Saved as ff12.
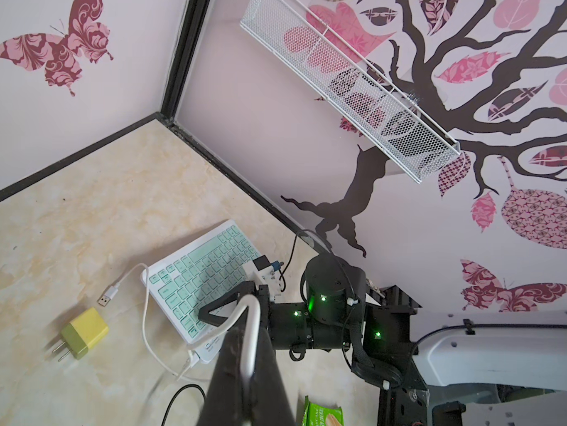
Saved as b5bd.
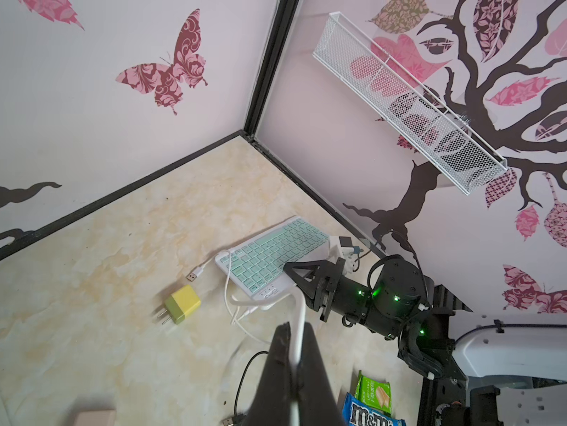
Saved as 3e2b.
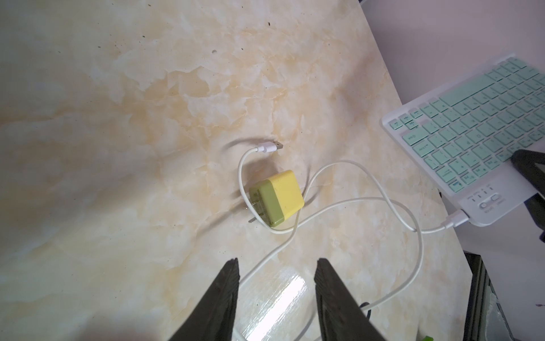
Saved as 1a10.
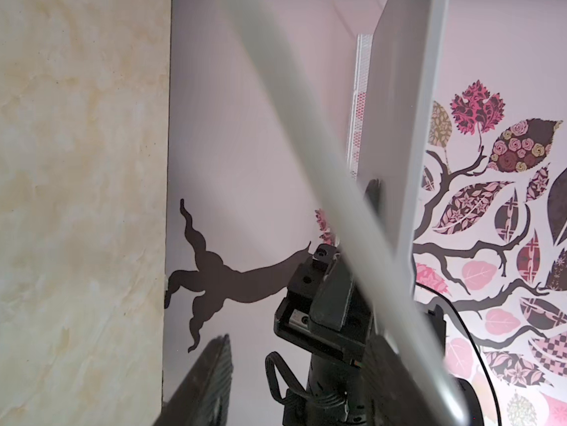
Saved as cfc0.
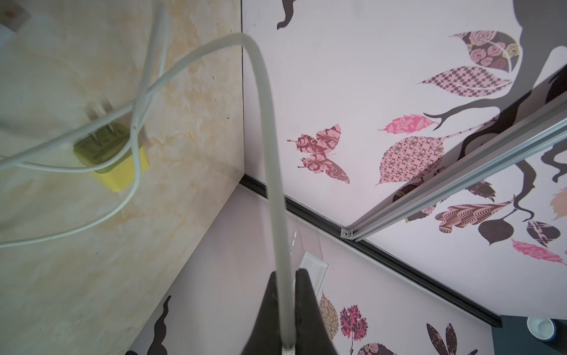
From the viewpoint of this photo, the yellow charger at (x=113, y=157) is 16.6 centimetres away.
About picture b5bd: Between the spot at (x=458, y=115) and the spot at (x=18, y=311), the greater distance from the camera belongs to the spot at (x=458, y=115).
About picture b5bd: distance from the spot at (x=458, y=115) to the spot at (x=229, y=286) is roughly 55.2 centimetres
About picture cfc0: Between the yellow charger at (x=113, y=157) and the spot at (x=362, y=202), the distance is 52.6 centimetres.
